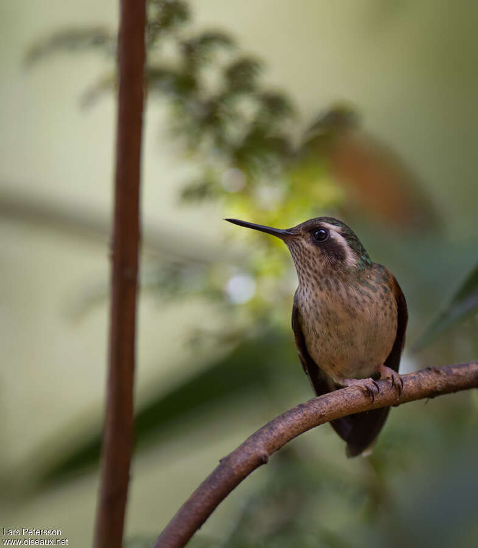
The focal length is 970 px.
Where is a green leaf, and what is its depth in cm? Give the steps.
Location: (188, 399)
Edges: (38, 481), (290, 344)
Apparent size = √((290 - 38)² + (481 - 344)²) = 287 px
Actual size ≈ 9.2 cm
Depth = focal length × actual size / apparent size = 970 × 9.2 / 287 = 31.1 cm
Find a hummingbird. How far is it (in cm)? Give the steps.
Location: (344, 319)
Edges: (316, 218), (373, 443)
Apparent size = √((373 - 316)² + (443 - 218)²) = 232 px
Actual size ≈ 5.7 cm
Depth = focal length × actual size / apparent size = 970 × 5.7 / 232 = 23.8 cm
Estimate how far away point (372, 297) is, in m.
0.236
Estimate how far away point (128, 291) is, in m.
0.227
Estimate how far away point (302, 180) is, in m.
0.313
